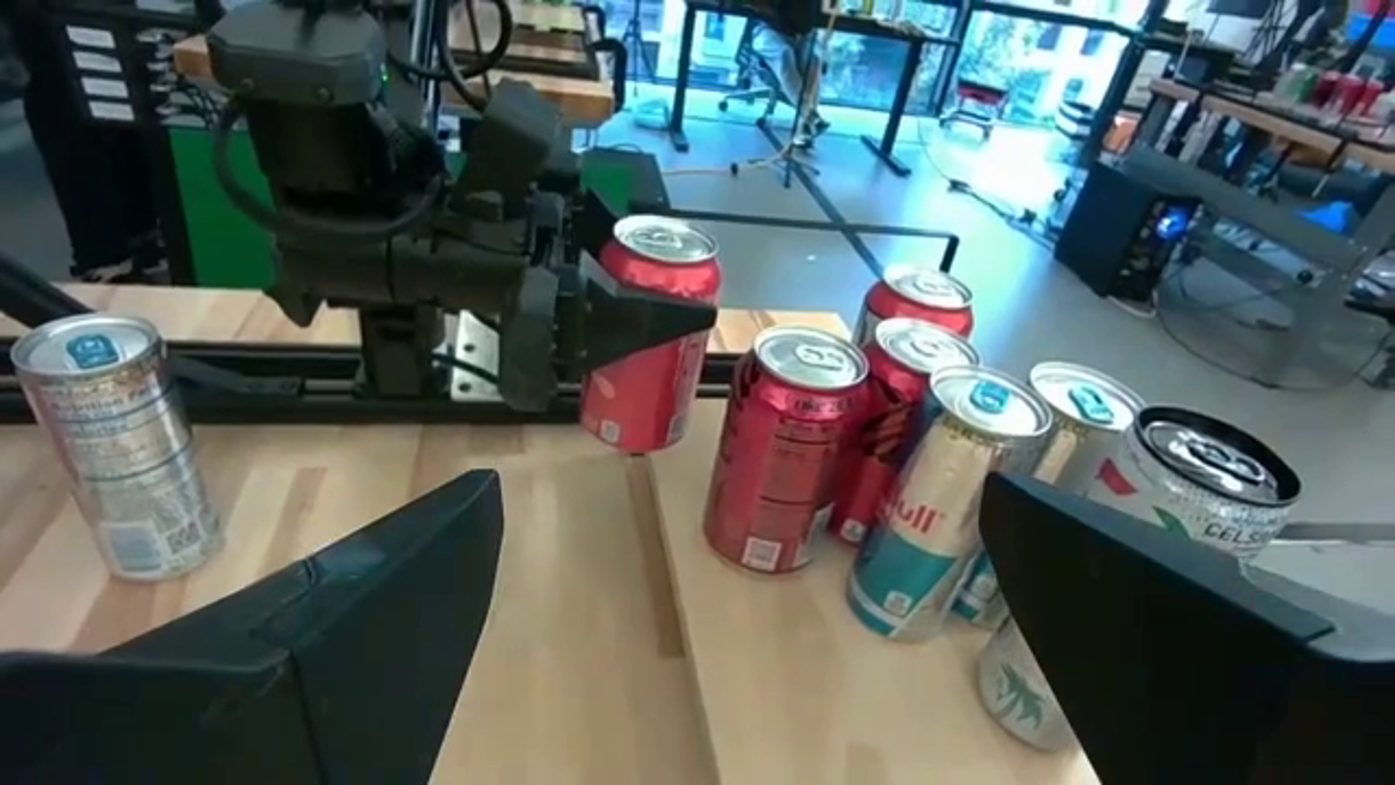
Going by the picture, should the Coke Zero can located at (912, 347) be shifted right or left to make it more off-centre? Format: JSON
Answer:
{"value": "right"}
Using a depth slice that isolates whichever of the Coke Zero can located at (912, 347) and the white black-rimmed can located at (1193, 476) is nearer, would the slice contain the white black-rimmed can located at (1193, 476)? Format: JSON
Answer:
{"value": "yes"}
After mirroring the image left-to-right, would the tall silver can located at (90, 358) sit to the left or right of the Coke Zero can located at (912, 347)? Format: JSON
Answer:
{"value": "right"}
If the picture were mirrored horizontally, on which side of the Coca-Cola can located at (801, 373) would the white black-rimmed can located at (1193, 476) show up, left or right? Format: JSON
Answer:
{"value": "left"}
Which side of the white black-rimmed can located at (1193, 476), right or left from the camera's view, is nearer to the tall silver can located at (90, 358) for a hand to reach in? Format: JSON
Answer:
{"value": "left"}
